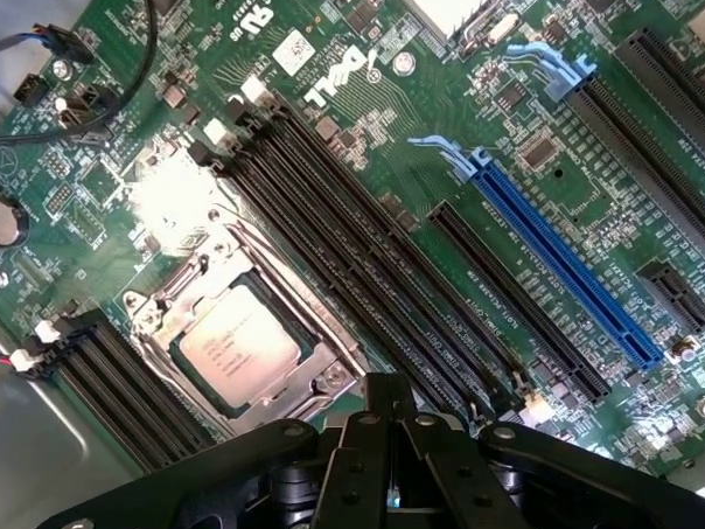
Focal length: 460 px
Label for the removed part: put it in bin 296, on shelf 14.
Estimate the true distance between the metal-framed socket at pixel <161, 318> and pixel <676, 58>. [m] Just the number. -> 0.207
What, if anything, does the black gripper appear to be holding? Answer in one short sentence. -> The gripper does not appear to be holding anything.
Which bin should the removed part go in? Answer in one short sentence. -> The removed part should go in bin 296.
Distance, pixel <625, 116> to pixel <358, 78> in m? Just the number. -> 0.090
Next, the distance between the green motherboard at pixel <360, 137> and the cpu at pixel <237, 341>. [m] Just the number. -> 0.094
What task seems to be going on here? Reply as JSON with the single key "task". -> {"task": "working on a computer motherboard"}
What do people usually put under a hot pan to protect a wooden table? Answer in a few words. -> A trivet or heatproof mat
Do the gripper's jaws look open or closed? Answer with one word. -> Closed
